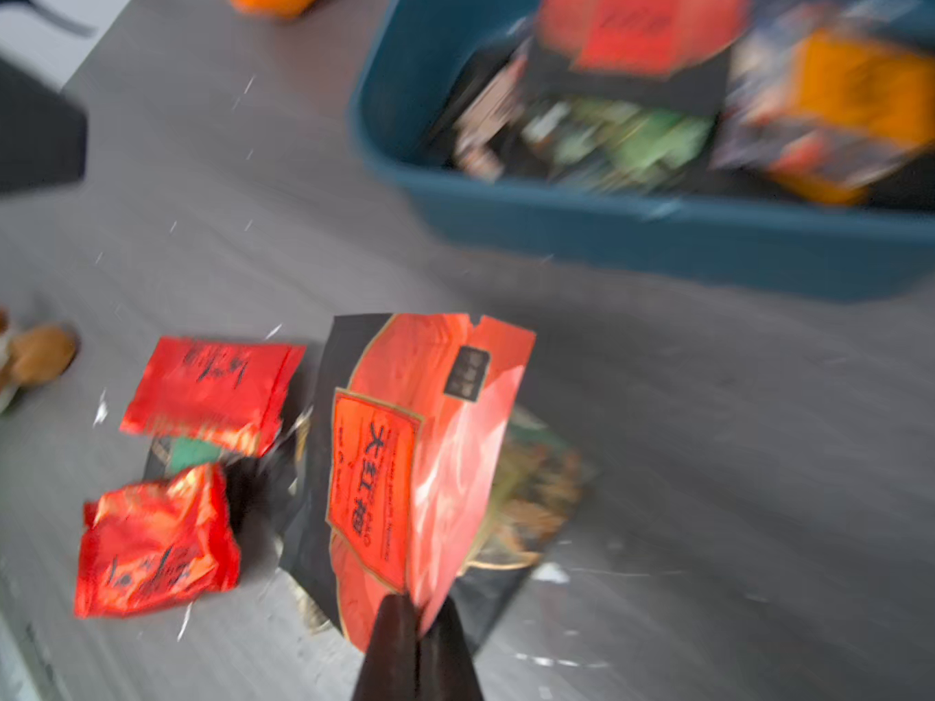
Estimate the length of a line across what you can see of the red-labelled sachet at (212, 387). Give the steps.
Real span ≈ 4.9 cm
Endpoints: (203, 439), (221, 342)
Apparent span = √((221 − 203)² + (439 − 342)²) = 99 px
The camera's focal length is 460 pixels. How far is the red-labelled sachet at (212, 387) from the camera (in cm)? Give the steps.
Depth = focal length × real span ÷ apparent span = 460 × 4.9 ÷ 99 = 22.8 cm
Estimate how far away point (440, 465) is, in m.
0.085
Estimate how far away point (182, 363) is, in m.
0.258
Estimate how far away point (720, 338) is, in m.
0.188
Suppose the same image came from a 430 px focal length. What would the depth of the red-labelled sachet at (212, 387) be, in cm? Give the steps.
Depth = focal length × real span ÷ apparent span = 430 × 4.9 ÷ 99 = 21.3 cm
